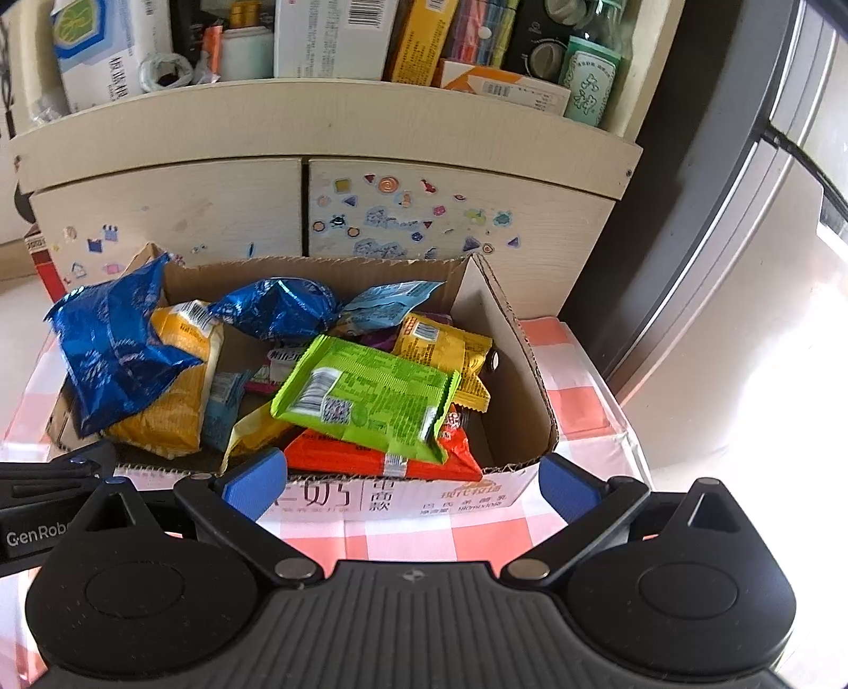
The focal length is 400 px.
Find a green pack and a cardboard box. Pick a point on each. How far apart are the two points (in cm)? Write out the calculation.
Green pack: at (354, 393), depth ~ 18.1 cm
Cardboard box: at (537, 94), depth ~ 25.4 cm
Offset in the image plane ~ 26.3 cm
Depth offset = 25.4 - 18.1 = 7.3 cm
Distance = sqrt(offset in the image plane**2 + depth offset**2) = sqrt(26.3**2 + 7.3**2) = 27.3 cm
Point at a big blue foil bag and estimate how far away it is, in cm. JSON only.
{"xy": [119, 362], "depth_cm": 16.0}
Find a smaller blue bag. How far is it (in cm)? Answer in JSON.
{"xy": [275, 307], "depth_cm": 25.9}
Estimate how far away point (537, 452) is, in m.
0.218
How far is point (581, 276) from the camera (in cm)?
47.6
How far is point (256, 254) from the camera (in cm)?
30.0
